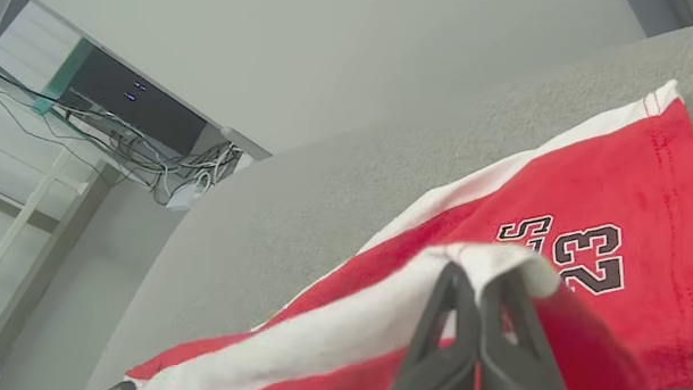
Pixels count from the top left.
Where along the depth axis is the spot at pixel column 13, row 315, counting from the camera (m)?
Roughly 2.864 m.
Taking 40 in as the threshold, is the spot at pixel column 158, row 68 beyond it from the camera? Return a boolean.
true
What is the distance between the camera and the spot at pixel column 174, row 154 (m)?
I'd say 2.276 m.
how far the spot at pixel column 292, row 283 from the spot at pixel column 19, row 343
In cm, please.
roughly 284.3 cm
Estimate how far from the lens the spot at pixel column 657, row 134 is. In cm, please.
Its depth is about 24.3 cm.
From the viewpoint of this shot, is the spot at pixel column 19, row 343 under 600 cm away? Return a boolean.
true
